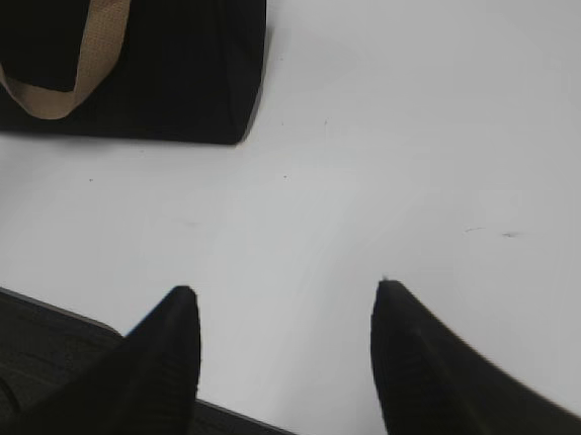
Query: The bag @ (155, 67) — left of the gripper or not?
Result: yes
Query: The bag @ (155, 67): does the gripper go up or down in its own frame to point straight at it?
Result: up
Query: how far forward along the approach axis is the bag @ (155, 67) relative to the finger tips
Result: 24.5 centimeters
